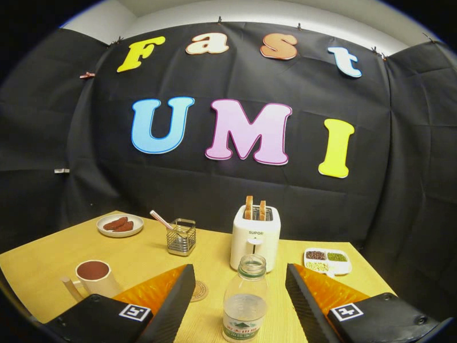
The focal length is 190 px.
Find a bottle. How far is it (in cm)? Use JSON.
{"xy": [244, 299], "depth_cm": 18.9}
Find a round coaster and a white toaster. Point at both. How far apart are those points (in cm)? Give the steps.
Round coaster: at (201, 289), depth ≈ 37.7 cm
White toaster: at (254, 232), depth ≈ 45.0 cm
Gap in the image plane ≈ 19.5 cm
Depth gap = 45.0 − 37.7 = 7.3 cm
Straight-line distance = √(gap in the image plane² + depth gap²) = √(19.5² + 7.3²) = 20.8 cm
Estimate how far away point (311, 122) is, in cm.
74.1
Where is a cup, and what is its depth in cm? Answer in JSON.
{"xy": [104, 285], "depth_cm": 21.9}
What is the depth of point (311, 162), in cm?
76.1
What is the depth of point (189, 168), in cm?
78.4
